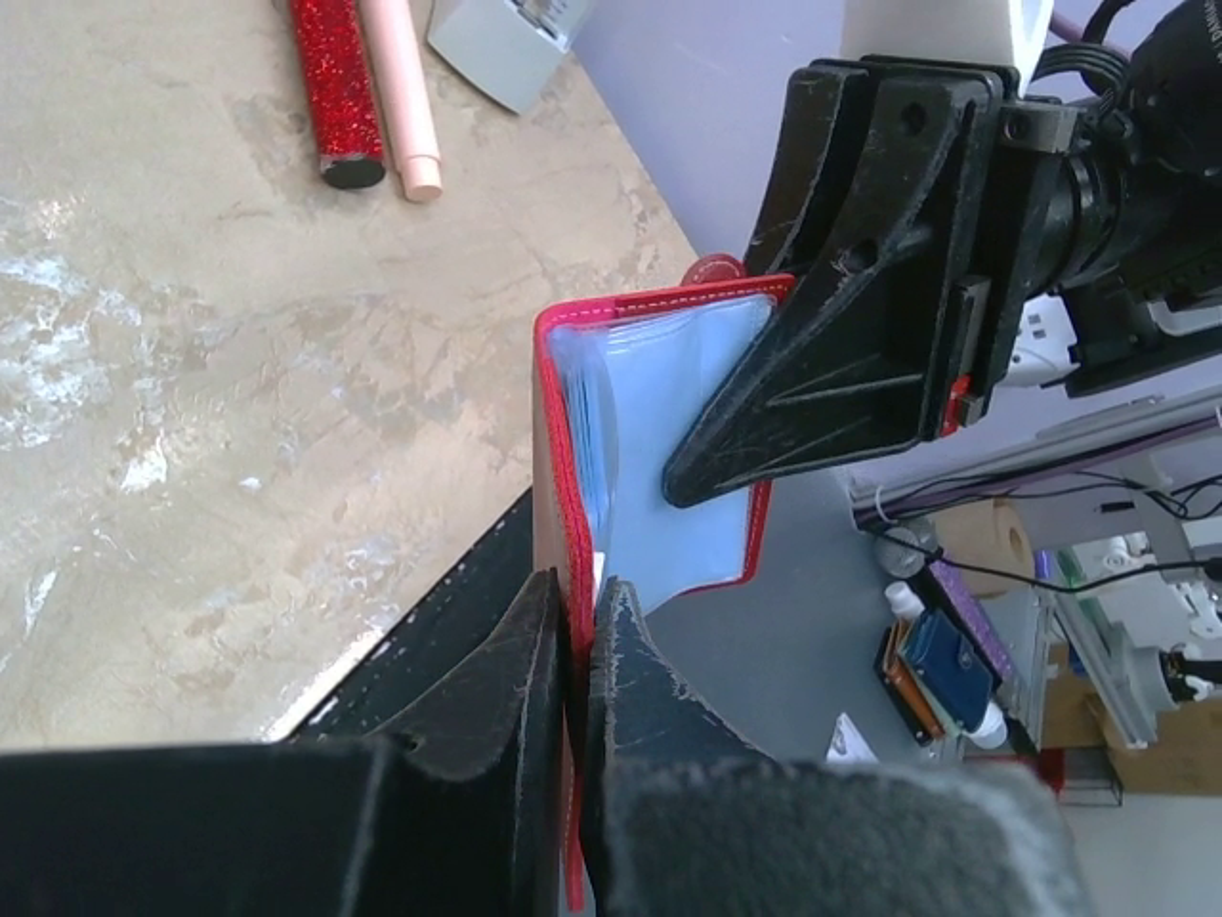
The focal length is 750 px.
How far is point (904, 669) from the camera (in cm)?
74.9
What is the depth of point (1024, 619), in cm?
111.3
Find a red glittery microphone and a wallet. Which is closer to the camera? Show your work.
Red glittery microphone: at (329, 33), depth: about 46.2 cm
Wallet: at (940, 654), depth: about 74.7 cm
Depths: 46.2 < 74.7
Closer to the camera: red glittery microphone
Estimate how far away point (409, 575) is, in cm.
43.0
